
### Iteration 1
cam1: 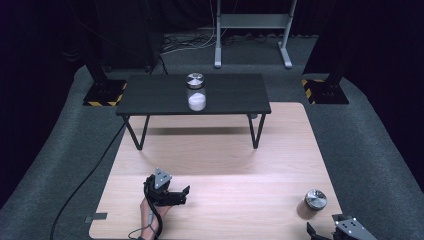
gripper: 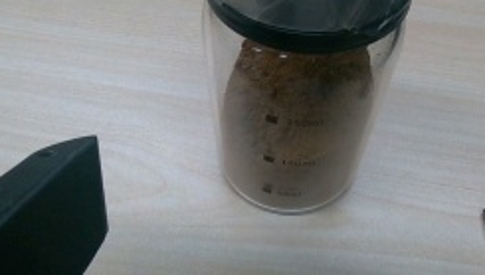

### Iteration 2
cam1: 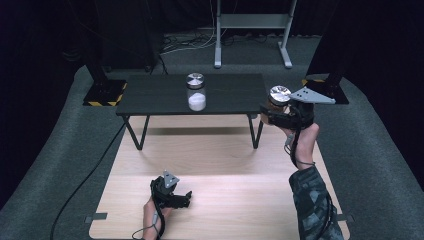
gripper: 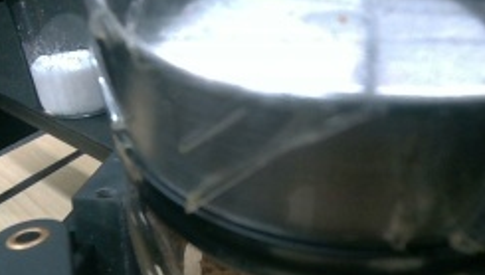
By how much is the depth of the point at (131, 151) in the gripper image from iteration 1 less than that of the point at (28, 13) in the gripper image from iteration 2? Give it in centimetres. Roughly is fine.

9 centimeters

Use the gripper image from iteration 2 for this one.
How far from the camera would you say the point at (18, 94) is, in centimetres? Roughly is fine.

31 centimeters

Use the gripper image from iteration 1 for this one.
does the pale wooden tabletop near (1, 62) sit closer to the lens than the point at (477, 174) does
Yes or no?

No

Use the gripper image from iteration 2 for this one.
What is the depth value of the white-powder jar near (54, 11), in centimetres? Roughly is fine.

26 centimeters

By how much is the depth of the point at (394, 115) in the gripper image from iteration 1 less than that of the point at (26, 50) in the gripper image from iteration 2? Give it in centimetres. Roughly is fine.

10 centimeters

